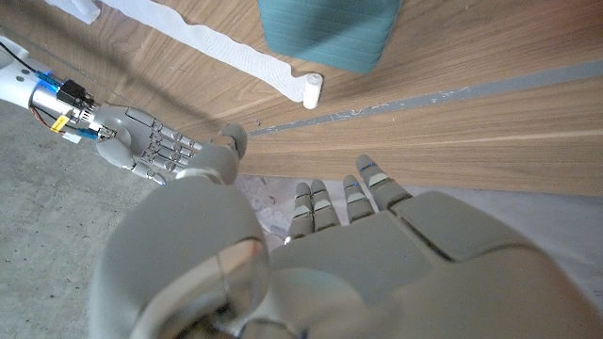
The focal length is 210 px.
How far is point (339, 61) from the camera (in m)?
0.203
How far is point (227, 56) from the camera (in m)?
0.316
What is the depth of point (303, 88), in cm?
30.7
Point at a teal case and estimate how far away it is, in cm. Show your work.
Pixel: (330, 32)
Endpoints: (265, 36), (387, 36)
Size in pixels = 387 - 265 = 122 px
Actual size ≈ 11.4 cm
Depth = focal length × actual size / size in pixels = 210 × 11.4 / 122 = 19.6 cm
